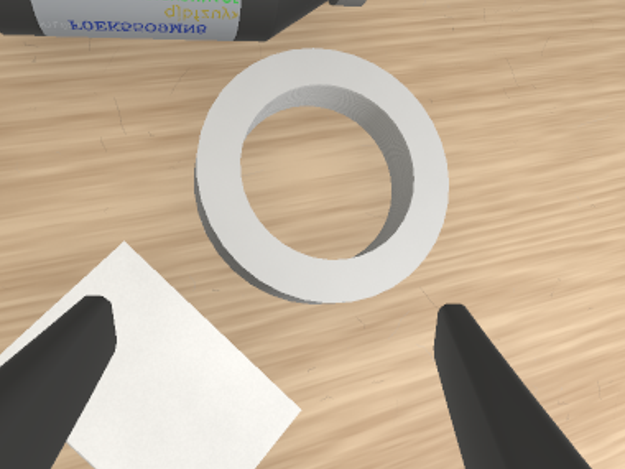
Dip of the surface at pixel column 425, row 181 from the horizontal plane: 0°
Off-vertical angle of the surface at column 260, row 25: 6°
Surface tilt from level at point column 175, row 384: 0°
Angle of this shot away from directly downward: 18°
